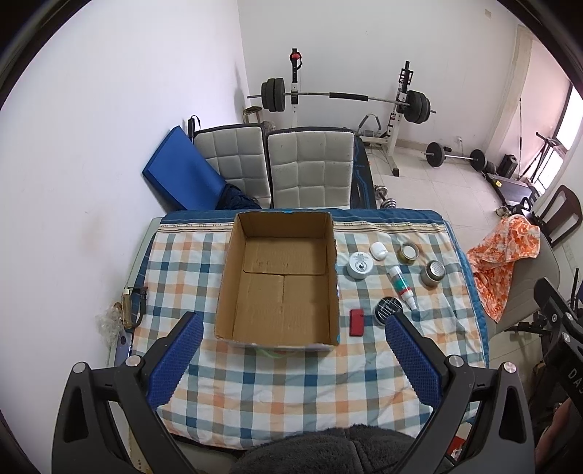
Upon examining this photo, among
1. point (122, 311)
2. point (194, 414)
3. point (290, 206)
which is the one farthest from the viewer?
point (290, 206)

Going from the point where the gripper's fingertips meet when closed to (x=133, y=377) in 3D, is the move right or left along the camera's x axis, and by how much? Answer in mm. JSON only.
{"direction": "left", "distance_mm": 57}

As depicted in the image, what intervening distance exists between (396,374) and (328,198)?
905 millimetres

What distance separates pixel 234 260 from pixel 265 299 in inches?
5.25

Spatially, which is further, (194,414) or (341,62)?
(341,62)

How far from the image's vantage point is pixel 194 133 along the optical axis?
975 millimetres

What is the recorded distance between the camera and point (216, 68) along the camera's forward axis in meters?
1.128

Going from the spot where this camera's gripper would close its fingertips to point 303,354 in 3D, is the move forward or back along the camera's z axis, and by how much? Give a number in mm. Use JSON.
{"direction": "forward", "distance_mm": 368}

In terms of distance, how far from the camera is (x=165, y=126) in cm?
78.8

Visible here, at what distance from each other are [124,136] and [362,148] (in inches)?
77.34

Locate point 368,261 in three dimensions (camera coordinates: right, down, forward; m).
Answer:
(0.211, 0.038, 0.600)

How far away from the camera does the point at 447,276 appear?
57.7cm

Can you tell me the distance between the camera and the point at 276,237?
2.246 ft

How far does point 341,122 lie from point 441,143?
1.353 meters

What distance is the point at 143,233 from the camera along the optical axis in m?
0.750

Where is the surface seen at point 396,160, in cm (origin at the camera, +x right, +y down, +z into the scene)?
(113.5, -95.7, 213.5)

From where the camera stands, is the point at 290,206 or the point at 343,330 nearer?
the point at 343,330

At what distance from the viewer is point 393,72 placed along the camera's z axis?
4.966 feet

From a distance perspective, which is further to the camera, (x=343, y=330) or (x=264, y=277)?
(x=264, y=277)

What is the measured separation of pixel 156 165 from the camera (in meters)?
0.734

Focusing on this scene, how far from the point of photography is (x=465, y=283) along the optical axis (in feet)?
1.812

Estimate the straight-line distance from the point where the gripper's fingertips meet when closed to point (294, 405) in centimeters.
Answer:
43.9

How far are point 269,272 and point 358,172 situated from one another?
147.4 centimetres

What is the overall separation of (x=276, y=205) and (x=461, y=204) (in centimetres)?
191.7

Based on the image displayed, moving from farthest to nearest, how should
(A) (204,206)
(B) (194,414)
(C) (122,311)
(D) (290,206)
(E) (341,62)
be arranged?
1. (E) (341,62)
2. (D) (290,206)
3. (A) (204,206)
4. (C) (122,311)
5. (B) (194,414)

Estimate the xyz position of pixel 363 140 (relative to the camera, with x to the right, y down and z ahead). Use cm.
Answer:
(75.5, -115.0, 213.8)

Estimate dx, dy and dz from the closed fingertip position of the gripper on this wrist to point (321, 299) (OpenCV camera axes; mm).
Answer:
(73, 101, 446)
